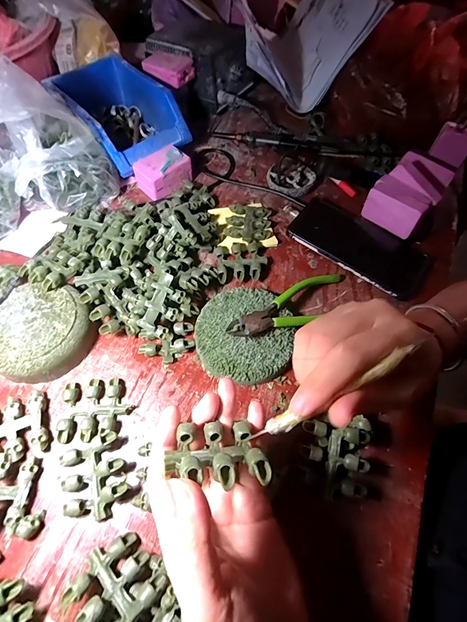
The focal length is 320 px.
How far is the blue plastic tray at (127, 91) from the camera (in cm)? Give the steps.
Opposite edges: (48, 78), (131, 175)
Real span across the view ≈ 18.7 cm
Span in pixels = √((131 - 48)² + (175 - 78)²) = 128 px
Depth = focal length × real span / span in pixels = 320 × 18.7 / 128 = 46.8 cm
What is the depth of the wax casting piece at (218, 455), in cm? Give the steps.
Opposite edges: (164, 470), (271, 467)
Real span across the view ≈ 6.9 cm
Span in pixels = √((271 - 164)² + (470 - 467)²) = 107 px
Depth = focal length × real span / span in pixels = 320 × 6.9 / 107 = 20.6 cm
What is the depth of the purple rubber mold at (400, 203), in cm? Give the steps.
Opposite edges: (369, 192), (420, 221)
Real span across the view ≈ 7.6 cm
Span in pixels = √((420 - 369)² + (221 - 192)²) = 59 px
Depth = focal length × real span / span in pixels = 320 × 7.6 / 59 = 41.2 cm
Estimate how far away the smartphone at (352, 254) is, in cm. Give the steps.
Opposite edges: (298, 214), (423, 285)
Real span across the view ≈ 18.2 cm
Span in pixels = √((423 - 298)² + (285 - 214)²) = 144 px
Depth = focal length × real span / span in pixels = 320 × 18.2 / 144 = 40.4 cm
